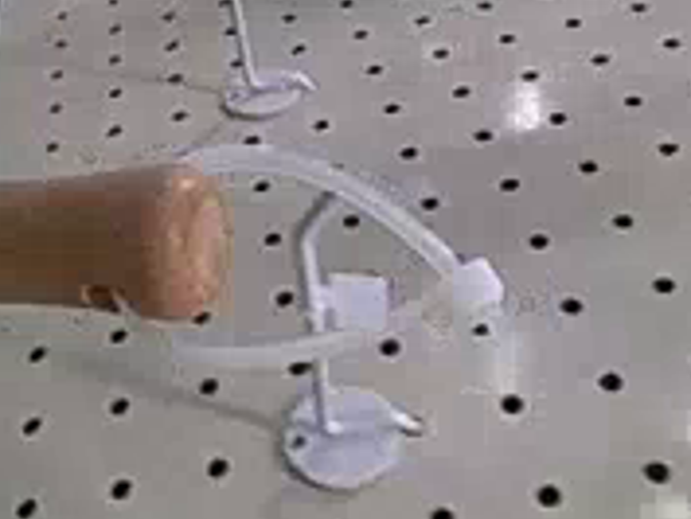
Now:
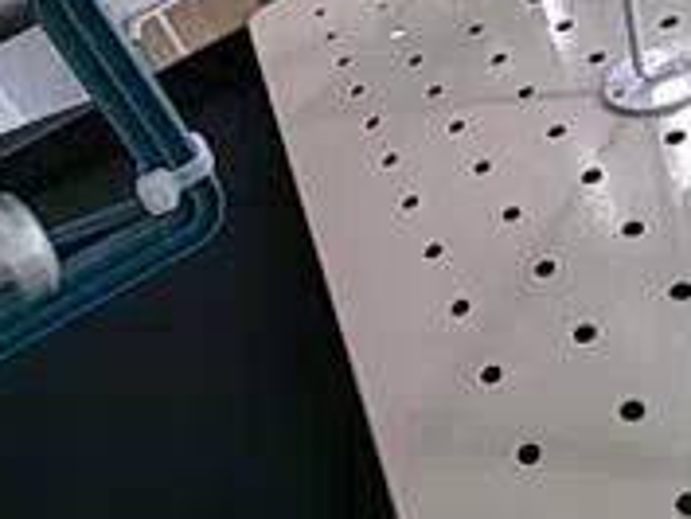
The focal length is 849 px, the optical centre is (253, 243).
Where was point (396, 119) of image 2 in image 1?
[75, 75]
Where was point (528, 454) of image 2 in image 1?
[38, 355]
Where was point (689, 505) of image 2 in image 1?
[119, 406]
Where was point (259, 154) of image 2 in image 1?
out of view
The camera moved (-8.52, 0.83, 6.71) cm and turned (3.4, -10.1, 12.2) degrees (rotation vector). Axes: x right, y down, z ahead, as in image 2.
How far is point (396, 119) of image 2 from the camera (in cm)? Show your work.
Same point in image 1: (75, 75)
Lens distortion: small
Without the rotation = (75, 75) rotated by (-3.4, 10.1, -12.2) degrees = (202, 154)
Disparity in x = 202 - 396 = -194 px
Pixels from centre = 202 - 253 = -51 px
Depth = (focal length * move right - pixels from centre * move ahead) / disparity = (849 * (-8.52) - (-51) * 6.71) / (-194) = (-7233.48 - (-342.21)) / (-194) = -6891.27 / (-194) = 35.5 cm
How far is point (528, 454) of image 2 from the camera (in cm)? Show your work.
Same point in image 1: (38, 355)
Lens distortion: small
Without the rotation = (38, 355) rotated by (-3.4, 10.1, -12.2) degrees = (223, 430)
Disparity in x = 223 - 528 = -305 px
Pixels from centre = 223 - 253 = -30 px
Depth = (focal length * move right - pixels from centre * move ahead) / disparity = (849 * (-8.52) - (-30) * 6.71) / (-305) = (-7233.48 - (-201.3)) / (-305) = -7032.18 / (-305) = 23.1 cm
